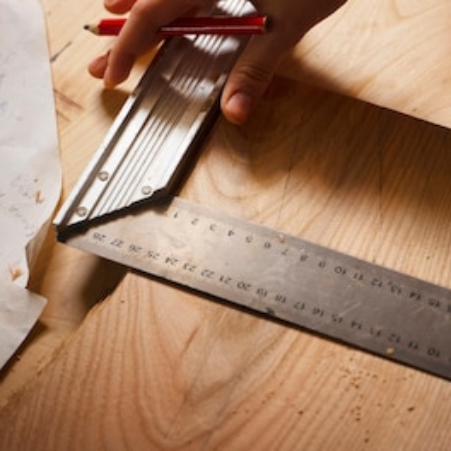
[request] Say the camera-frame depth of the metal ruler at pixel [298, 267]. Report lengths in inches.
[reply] 25.7 in
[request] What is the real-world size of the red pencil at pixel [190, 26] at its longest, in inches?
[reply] 4.0 in
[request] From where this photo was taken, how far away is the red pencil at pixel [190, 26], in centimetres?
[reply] 71.2 cm
